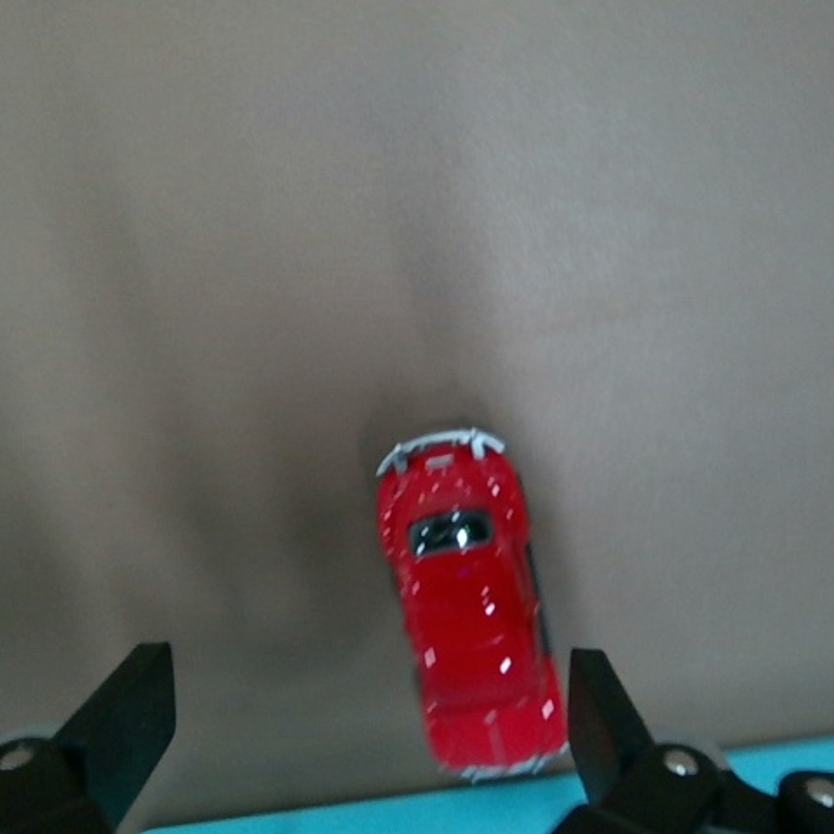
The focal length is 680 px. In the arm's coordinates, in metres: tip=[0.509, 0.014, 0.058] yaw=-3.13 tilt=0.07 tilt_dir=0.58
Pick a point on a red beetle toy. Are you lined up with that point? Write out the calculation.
Red beetle toy: at (467, 620)
Where the gripper would land: (392, 601)
Offset right in the picture ≈ 0.023 m
Offset up in the picture ≈ -0.002 m
Picture right, in the arm's axes = (cos(yaw), sin(yaw)) = (cos(-3.13), sin(-3.13)) = (-1.000, -0.012)
Picture up, in the arm's axes = (-sin(yaw), cos(yaw)) = (0.012, -1.000)
Move = offset right * picture right + offset up * picture up = 0.023 * (-1.000, -0.012) + (-0.002) * (0.012, -1.000) = (-0.023, 0.002) m
Target = tip + move = (0.509, 0.014) + (-0.023, 0.002) = (0.486, 0.016) m
Distance to move = sqrt((-0.023)^2 + 0.002^2) = 0.023 m
Lined up (within 0.02 m)? 0.023 >= 0.02, so no
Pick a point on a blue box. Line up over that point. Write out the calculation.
Blue box: at (497, 810)
Where the gripper would land: (392, 601)
Offset right in the picture ≈ 0.033 m
Offset up in the picture ≈ -0.082 m
Picture right, in the arm's axes = (cos(yaw), sin(yaw)) = (cos(-3.13), sin(-3.13)) = (-1.000, -0.012)
Picture up, in the arm's axes = (-sin(yaw), cos(yaw)) = (0.012, -1.000)
Move = offset right * picture right + offset up * picture up = 0.033 * (-1.000, -0.012) + (-0.082) * (0.012, -1.000) = (-0.034, 0.082) m
Target = tip + move = (0.509, 0.014) + (-0.034, 0.082) = (0.475, 0.096) m
Distance to move = sqrt((-0.034)^2 + 0.082^2) = 0.089 m
Lined up before moving (within 0.02 m)? 0.089 >= 0.02, so no
